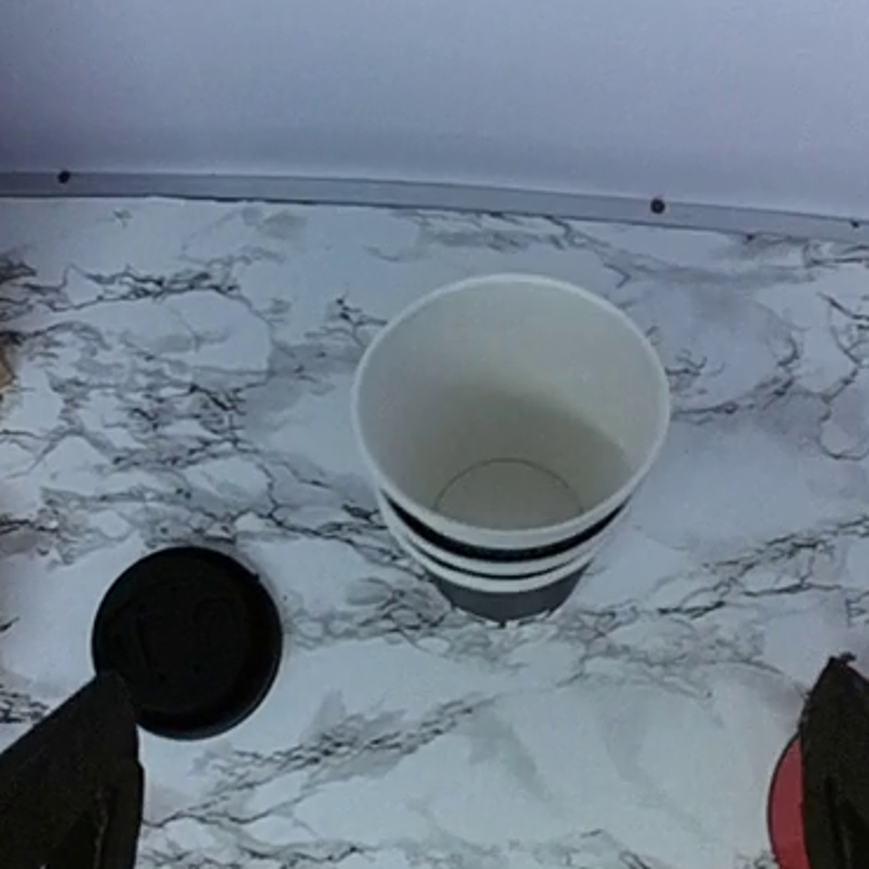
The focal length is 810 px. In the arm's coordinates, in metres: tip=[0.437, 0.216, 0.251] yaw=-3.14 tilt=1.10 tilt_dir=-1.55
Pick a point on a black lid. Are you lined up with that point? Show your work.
Black lid: at (186, 621)
Going straight down, the gripper lands at: (487, 810)
Offset right in the picture ≈ -0.128 m
Offset up in the picture ≈ 0.075 m
Picture right, in the arm's axes = (cos(yaw), sin(yaw)) = (cos(-3.14), sin(-3.14)) = (-1.000, -0.002)
Picture up, in the arm's axes = (-sin(yaw), cos(yaw)) = (0.002, -1.000)
Move = offset right · picture right + offset up · picture up = -0.128 · (-1.000, -0.002) + 0.075 · (0.002, -1.000) = (0.128, -0.075) m
New position = tip + move = (0.437, 0.216) + (0.128, -0.075) = (0.565, 0.141) m
Length of the move = √(0.128² + (-0.075)²) = 0.148 m
Lined up (within 0.02 m)? 0.148 ≥ 0.02, so no
